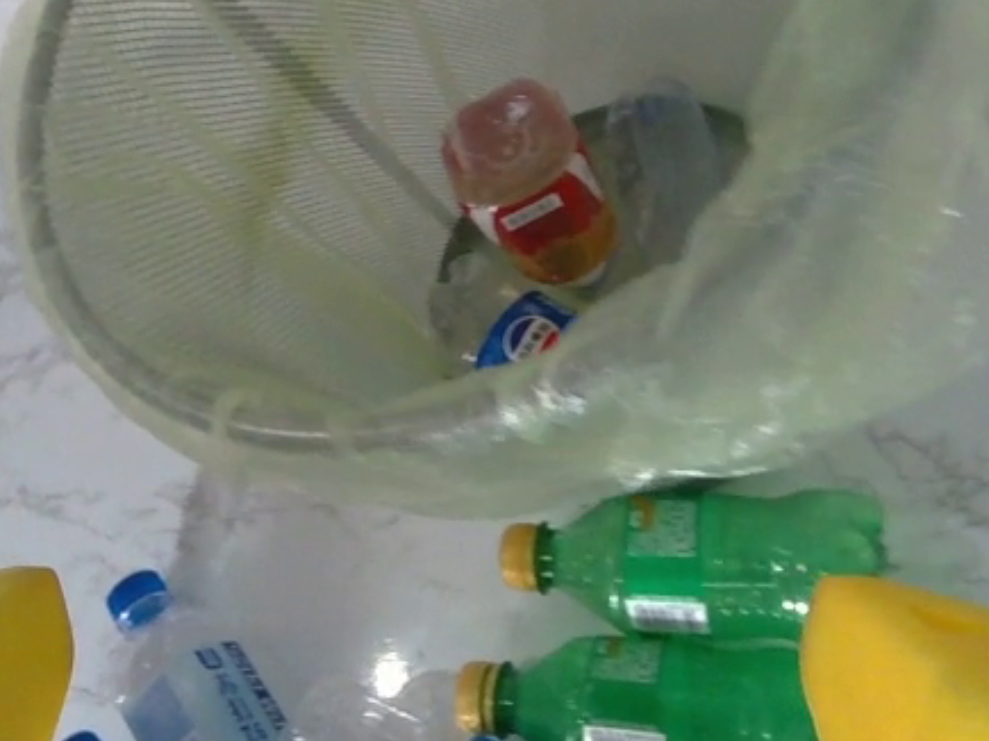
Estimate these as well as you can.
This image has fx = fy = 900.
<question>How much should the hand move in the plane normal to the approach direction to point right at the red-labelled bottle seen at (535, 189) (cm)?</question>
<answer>Move the gripper 3.9 centimeters to the right and 4.9 centimeters down.</answer>
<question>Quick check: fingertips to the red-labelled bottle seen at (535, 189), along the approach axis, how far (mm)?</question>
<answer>The red-labelled bottle seen at (535, 189): 279 millimeters.</answer>
